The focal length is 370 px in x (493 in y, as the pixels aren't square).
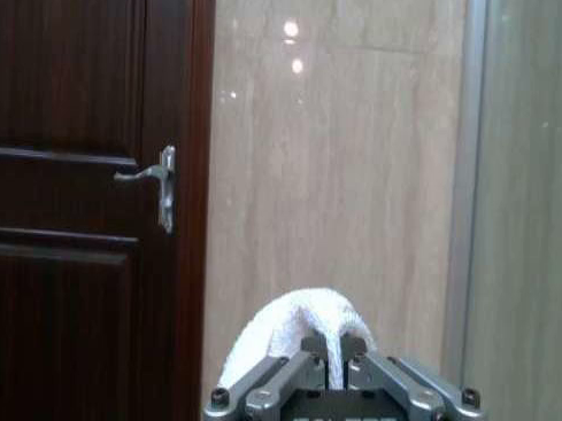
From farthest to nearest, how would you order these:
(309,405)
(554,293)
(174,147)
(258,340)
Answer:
(174,147)
(554,293)
(258,340)
(309,405)

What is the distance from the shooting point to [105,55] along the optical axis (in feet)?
2.960

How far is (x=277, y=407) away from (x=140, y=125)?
2.810 ft

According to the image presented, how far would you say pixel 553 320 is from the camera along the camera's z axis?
1.478ft

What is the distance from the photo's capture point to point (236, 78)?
780 millimetres

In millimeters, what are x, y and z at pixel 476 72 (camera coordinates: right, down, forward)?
(391, -207, 716)

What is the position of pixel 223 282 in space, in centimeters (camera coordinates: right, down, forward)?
(-11.6, 11.4, 78.6)

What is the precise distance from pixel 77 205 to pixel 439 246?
2.697 ft

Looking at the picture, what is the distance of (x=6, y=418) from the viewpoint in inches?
36.98

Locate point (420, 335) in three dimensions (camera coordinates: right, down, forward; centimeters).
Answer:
(29.1, 19.6, 74.8)

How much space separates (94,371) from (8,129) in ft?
1.534

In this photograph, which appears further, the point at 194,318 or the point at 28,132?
the point at 28,132

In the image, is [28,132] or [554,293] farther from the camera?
[28,132]

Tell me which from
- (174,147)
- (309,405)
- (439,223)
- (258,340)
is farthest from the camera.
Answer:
(174,147)

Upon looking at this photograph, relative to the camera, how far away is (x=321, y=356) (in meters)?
0.187

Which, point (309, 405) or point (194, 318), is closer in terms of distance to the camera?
point (309, 405)

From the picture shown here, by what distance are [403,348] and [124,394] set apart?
660 millimetres

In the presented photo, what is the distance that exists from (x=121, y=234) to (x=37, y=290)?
225 mm

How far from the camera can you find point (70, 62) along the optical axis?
0.908 m

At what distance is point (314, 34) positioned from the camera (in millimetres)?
767

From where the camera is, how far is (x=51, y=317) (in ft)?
3.034

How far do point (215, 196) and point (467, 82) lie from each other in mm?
542

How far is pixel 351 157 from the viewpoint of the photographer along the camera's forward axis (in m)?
0.762
